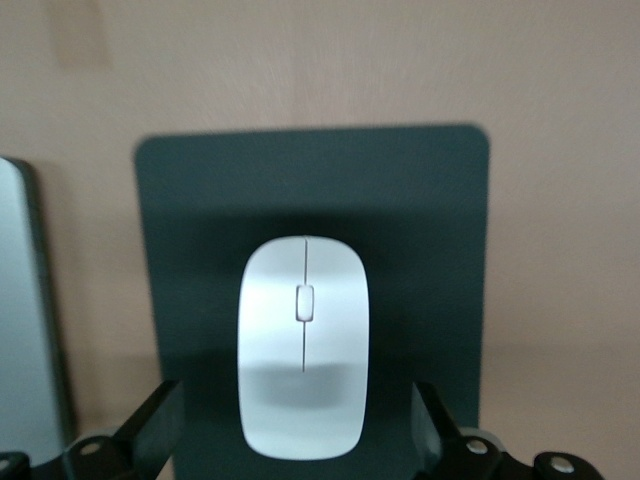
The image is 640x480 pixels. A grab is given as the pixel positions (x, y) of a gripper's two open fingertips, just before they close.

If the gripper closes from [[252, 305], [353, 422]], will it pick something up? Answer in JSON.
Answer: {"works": false, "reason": "too_narrow"}

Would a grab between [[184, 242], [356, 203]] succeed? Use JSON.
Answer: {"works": false, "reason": "slips"}

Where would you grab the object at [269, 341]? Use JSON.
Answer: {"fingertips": [[221, 345], [386, 344]]}

